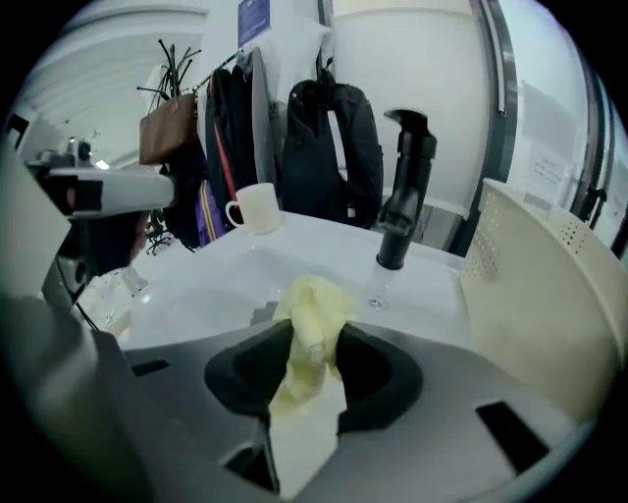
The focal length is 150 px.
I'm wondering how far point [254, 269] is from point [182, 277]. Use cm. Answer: The actual distance between point [182, 277] and point [254, 269] is close to 14.8 cm.
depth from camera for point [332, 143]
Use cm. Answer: Seen from the camera, point [332, 143] lies at a depth of 39.3 cm.
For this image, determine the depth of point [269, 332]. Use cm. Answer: From where the picture was taken, point [269, 332] is about 8.6 cm away.
